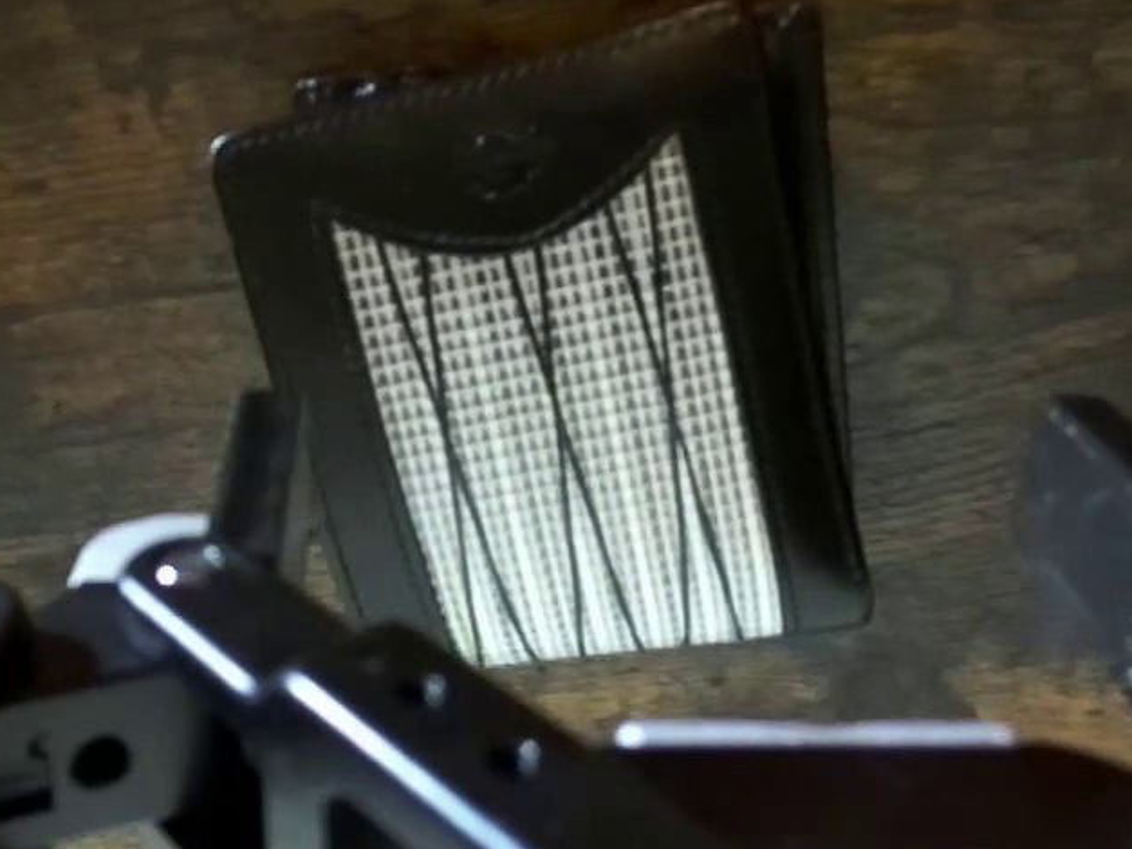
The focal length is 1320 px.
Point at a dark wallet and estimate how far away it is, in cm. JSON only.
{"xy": [537, 253], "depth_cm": 21.2}
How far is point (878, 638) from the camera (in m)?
0.260
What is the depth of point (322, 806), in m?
0.095
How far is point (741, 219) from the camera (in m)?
0.208
